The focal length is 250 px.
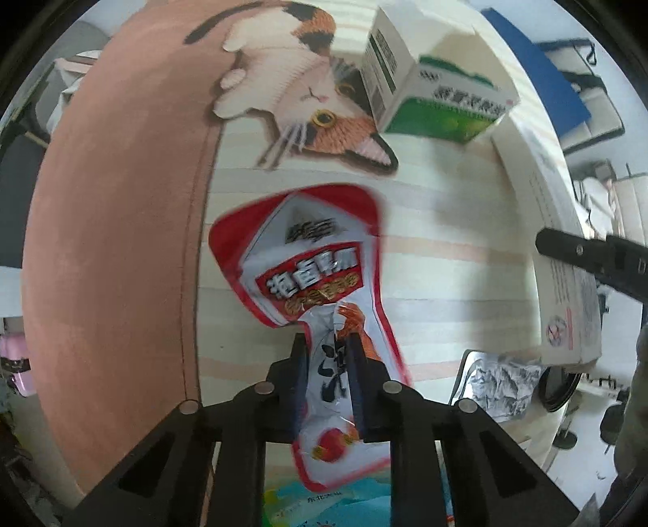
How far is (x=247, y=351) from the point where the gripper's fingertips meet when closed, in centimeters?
6.6

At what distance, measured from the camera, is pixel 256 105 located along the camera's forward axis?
170mm

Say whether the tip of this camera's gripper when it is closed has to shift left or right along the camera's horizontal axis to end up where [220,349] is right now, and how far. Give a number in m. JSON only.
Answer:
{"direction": "left", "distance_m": 0.074}

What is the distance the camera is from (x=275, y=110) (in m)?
0.172

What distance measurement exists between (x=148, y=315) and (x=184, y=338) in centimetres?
3.6

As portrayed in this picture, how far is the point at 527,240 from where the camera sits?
0.198 m

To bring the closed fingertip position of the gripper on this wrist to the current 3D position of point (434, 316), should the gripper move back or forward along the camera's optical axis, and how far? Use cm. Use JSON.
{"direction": "forward", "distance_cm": 5.0}

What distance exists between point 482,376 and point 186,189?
29.7cm

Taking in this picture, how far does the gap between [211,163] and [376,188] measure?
129 millimetres

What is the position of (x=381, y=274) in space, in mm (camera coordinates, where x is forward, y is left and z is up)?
(175, -39, 1)

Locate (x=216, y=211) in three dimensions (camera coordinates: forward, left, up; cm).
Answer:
(16.3, 8.0, 4.6)

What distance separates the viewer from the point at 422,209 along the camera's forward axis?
0.600 feet

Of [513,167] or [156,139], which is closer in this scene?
[156,139]

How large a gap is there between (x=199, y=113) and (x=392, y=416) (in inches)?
9.79

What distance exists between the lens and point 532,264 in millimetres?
198

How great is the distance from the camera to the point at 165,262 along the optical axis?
15.7cm

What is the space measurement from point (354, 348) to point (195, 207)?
0.148m

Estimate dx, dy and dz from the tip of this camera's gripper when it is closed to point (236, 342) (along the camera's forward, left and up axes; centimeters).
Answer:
(3.1, 6.2, -1.2)

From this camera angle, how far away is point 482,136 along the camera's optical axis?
0.198 m

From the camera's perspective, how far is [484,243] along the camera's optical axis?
19.0 centimetres

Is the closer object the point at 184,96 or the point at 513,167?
the point at 184,96

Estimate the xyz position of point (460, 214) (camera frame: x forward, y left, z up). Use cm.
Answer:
(18.8, -11.6, 5.3)

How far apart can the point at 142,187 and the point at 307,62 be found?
7.56 inches

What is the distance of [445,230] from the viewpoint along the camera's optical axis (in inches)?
7.28

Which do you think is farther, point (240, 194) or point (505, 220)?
point (505, 220)
